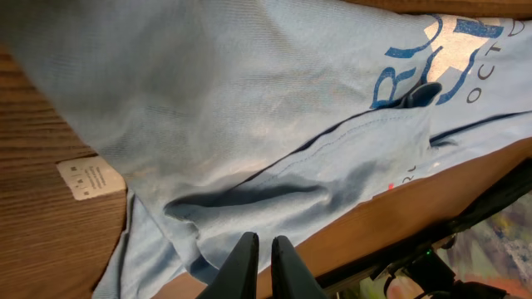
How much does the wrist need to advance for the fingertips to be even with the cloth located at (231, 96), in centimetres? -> 6cm
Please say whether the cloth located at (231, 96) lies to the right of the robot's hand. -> no
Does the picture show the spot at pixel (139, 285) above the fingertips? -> no
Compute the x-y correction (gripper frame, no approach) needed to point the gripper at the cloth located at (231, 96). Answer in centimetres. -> 2cm to the left; 4cm up
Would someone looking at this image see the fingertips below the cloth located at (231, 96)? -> yes
